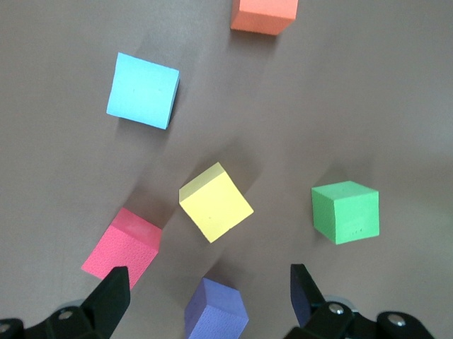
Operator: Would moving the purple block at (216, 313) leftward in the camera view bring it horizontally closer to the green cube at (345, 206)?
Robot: no
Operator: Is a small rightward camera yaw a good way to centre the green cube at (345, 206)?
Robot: yes
